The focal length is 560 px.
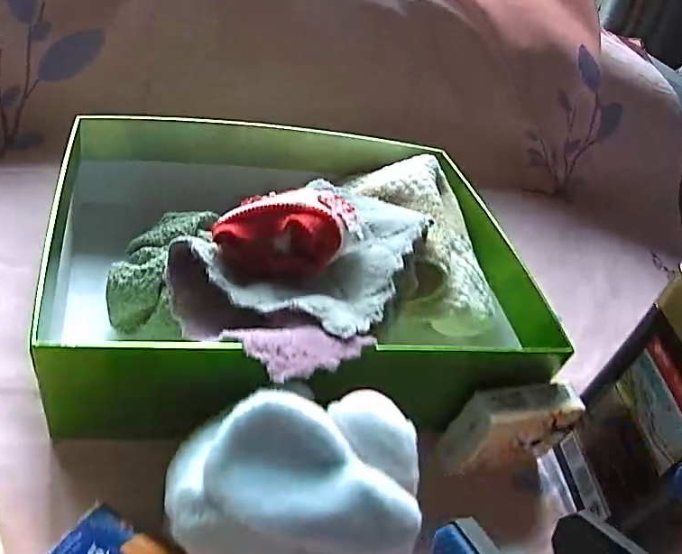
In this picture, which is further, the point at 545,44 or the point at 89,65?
the point at 545,44

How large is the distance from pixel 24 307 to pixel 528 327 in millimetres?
299

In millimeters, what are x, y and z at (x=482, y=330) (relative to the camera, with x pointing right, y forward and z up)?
(87, 329, -30)

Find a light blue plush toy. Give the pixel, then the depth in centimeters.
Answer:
(296, 490), 16.8 centimeters

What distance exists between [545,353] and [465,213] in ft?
0.46

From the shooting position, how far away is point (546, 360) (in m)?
0.28

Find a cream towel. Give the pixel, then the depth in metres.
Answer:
[422, 201], 0.342 metres

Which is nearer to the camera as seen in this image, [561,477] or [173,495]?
[173,495]

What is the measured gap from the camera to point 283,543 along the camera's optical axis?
166mm

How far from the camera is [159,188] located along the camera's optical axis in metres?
0.37

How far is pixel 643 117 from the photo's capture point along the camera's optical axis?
63.4 centimetres

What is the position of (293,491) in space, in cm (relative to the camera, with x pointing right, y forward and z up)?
(-1.4, 16.8, -6.8)

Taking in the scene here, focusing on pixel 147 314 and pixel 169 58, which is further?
pixel 169 58

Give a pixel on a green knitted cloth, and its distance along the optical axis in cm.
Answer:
(147, 269), 27.8 cm

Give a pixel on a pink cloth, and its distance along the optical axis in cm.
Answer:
(296, 346), 21.4 cm

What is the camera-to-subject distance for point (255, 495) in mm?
168

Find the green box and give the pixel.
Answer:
(296, 391)

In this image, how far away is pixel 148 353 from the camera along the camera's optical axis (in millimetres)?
203

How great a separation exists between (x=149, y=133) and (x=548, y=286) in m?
0.34

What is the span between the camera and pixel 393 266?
0.27m

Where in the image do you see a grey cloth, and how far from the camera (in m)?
[296,291], 0.259 m

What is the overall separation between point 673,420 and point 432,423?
0.14 metres

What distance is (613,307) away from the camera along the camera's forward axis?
0.48m
